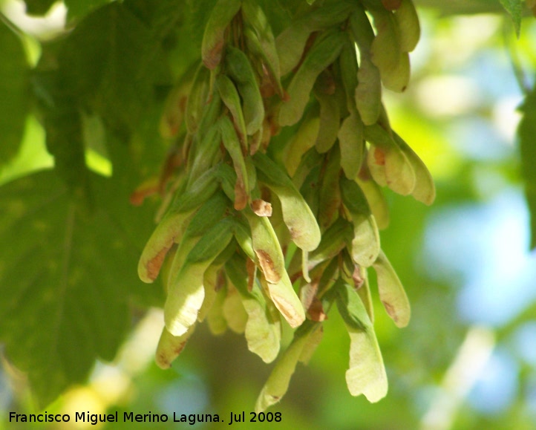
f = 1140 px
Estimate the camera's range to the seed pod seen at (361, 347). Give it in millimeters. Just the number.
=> 294
